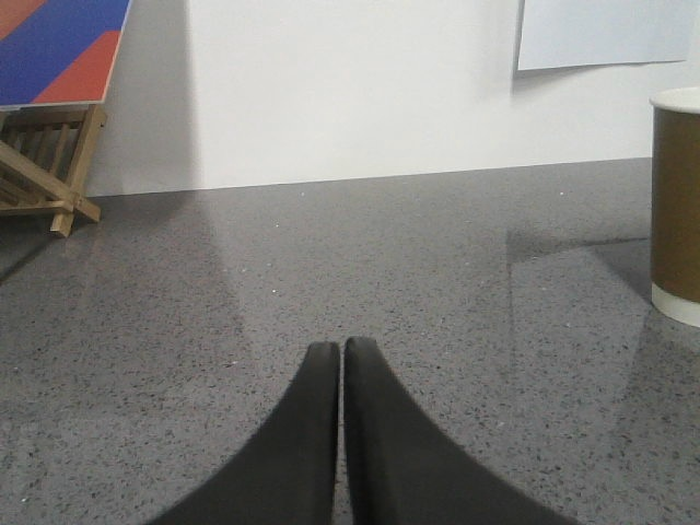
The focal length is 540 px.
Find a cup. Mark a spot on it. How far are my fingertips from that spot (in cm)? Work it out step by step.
Where the fingertips would meet: at (339, 376), depth: about 12.0 cm
Cup: at (675, 208), depth: about 31.5 cm
Ahead = object depth - fingertip depth = 31.5 - 12.0 = 19.5 cm
Right of the fingertips: about 19.5 cm
Down from the fingertips: about -4.9 cm
Distance = sqrt(ahead^2 + right^2 + down^2) = sqrt(19.5^2 + 19.5^2 + (-4.9)^2) = 28.0 cm
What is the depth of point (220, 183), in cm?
69.6
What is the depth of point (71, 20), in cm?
47.7
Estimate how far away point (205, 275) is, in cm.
42.3
